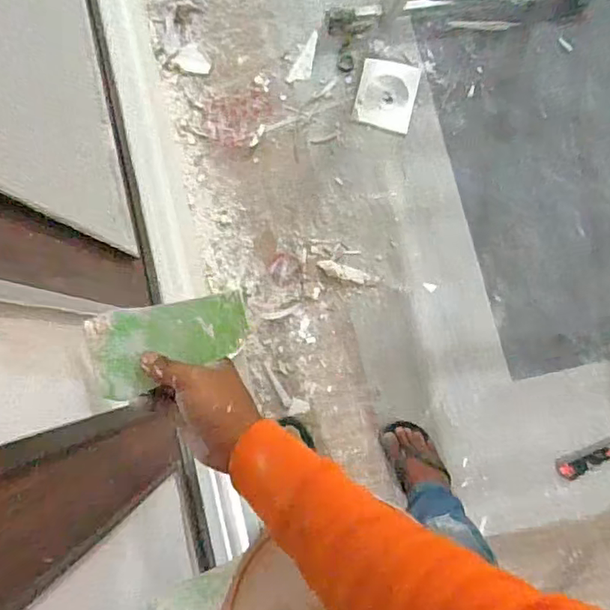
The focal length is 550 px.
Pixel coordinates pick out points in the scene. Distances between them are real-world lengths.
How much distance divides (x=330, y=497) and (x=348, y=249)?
2.995 ft

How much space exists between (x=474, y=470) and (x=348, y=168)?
73.7 centimetres

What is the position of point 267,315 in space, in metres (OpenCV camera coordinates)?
(-0.087, 0.025, 1.252)

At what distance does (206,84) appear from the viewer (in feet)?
4.266

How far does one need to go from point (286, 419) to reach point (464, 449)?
16.05 inches

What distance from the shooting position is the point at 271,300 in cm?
125.3

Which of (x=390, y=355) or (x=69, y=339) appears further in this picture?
(x=390, y=355)

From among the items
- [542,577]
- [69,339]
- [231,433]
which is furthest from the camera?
[542,577]

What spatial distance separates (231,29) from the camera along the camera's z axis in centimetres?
131.3

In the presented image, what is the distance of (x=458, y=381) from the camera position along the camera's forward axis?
4.160 feet

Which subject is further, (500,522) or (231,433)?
(500,522)

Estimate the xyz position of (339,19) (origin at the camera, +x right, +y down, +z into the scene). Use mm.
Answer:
(81, -664, 1259)

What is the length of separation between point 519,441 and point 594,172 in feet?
2.085

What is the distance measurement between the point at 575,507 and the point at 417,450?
36.3 cm

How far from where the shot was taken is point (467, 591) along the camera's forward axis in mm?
316

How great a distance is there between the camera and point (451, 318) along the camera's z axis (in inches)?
49.65

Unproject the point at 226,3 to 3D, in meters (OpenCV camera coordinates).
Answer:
(-0.191, -0.735, 1.315)

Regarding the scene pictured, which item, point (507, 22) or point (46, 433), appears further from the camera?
point (507, 22)

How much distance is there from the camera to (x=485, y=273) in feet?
4.236

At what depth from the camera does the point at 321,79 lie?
1.285m

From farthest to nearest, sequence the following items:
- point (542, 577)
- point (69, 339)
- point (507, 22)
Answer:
point (507, 22) → point (542, 577) → point (69, 339)

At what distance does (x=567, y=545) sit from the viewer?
1.173 metres

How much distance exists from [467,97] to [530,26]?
0.679 ft
